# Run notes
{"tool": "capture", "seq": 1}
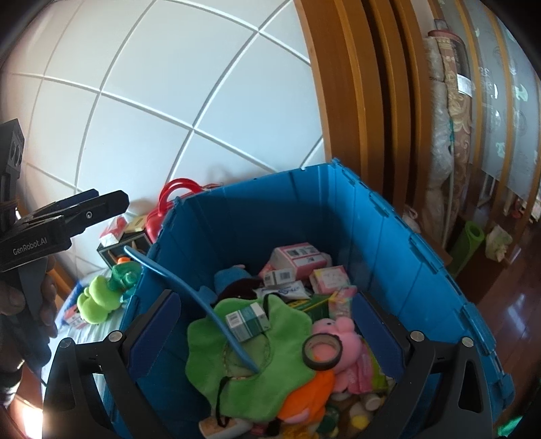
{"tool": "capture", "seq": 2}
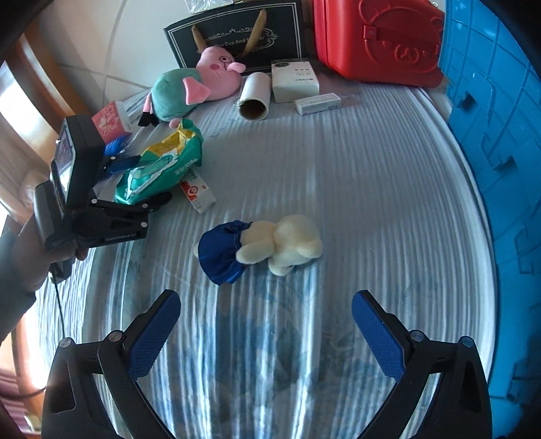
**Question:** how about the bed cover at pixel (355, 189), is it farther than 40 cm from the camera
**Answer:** no

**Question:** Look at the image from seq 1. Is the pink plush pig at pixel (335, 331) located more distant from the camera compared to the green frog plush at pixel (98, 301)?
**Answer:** no

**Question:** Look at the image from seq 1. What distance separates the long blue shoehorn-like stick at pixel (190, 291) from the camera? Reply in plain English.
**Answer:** 29.4 cm, roughly.

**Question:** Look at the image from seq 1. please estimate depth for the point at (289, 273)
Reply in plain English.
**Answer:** Somewhere near 44.5 cm.

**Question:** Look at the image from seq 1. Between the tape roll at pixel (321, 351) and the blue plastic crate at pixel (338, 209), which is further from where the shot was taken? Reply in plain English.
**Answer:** It's the blue plastic crate.

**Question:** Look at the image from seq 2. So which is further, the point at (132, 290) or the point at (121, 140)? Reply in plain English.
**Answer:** The farther one is the point at (121, 140).

